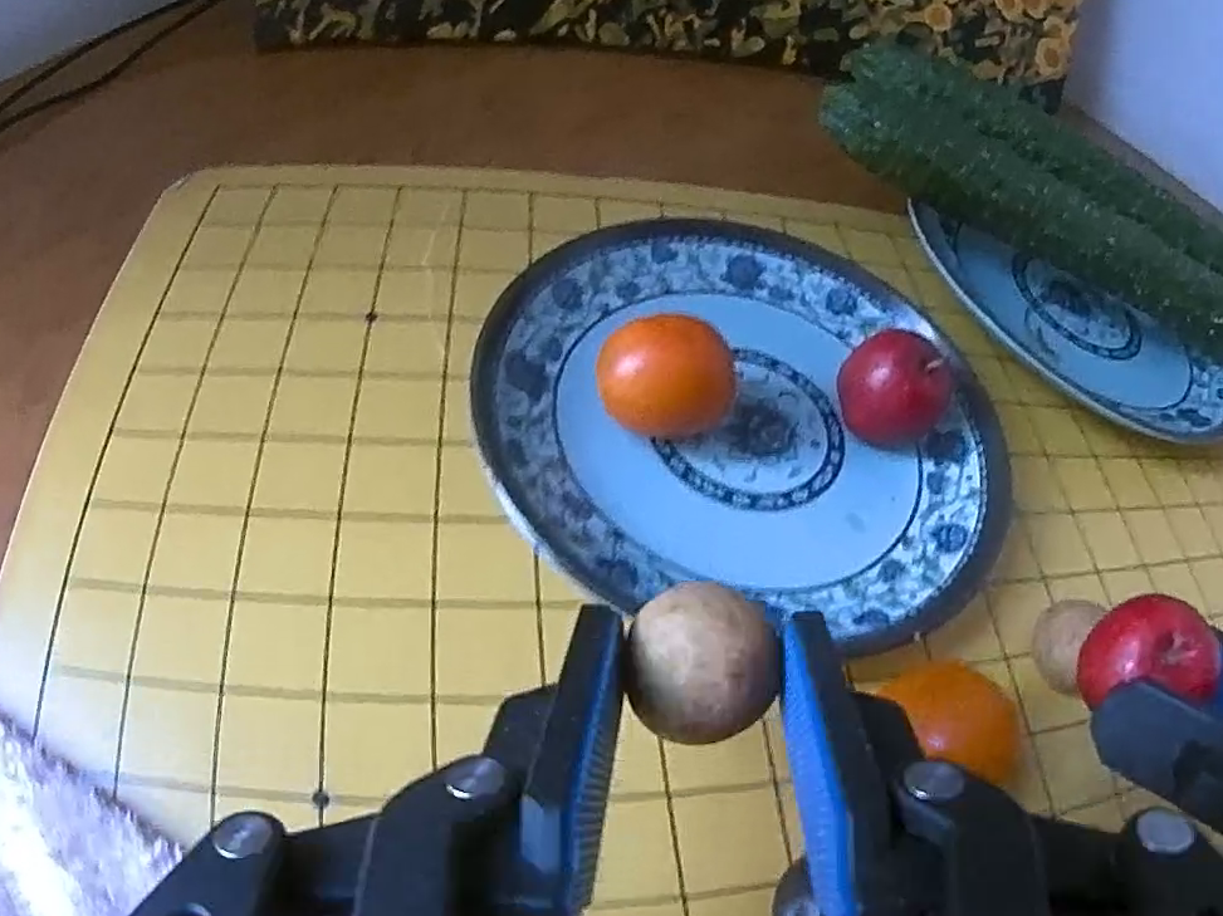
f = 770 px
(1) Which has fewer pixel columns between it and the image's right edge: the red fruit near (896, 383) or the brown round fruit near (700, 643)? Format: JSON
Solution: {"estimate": "the red fruit"}
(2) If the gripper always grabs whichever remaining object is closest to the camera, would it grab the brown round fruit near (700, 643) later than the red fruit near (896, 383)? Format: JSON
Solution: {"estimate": "no"}
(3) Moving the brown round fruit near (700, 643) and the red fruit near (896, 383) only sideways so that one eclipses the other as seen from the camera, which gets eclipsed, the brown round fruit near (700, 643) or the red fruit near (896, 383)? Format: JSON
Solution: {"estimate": "the red fruit"}
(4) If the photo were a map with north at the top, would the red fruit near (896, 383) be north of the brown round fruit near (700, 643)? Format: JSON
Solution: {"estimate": "yes"}
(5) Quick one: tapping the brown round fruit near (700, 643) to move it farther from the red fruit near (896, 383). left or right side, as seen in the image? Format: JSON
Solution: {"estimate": "right"}
